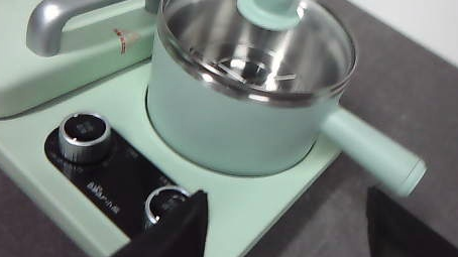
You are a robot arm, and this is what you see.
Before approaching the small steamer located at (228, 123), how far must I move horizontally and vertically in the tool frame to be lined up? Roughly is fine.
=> 4 cm left and 6 cm down
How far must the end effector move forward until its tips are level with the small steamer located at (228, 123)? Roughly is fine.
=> 18 cm
